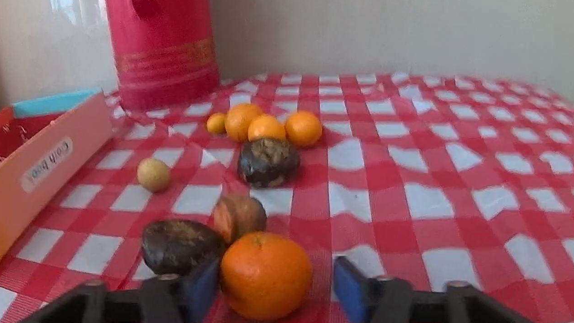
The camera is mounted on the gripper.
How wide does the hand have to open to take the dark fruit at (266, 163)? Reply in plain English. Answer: Around 44 mm, I'd say.
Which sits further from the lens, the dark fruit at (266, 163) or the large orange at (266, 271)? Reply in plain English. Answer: That would be the dark fruit.
